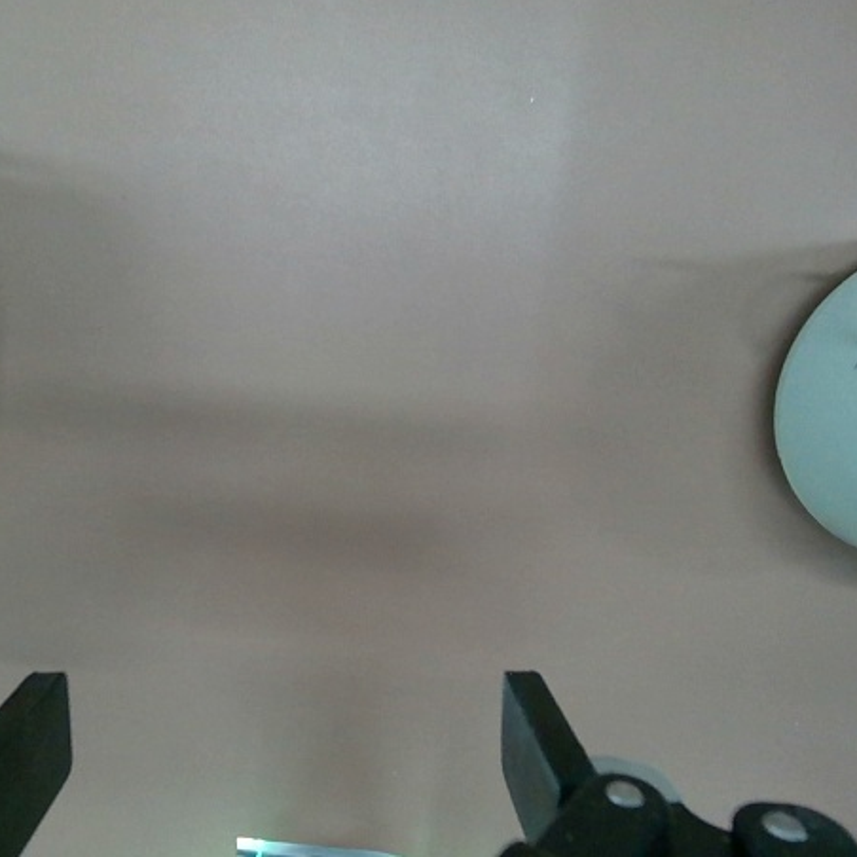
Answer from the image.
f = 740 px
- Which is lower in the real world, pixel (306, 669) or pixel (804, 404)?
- pixel (306, 669)
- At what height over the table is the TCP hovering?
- 16.4 inches
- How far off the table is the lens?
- 22.2 inches
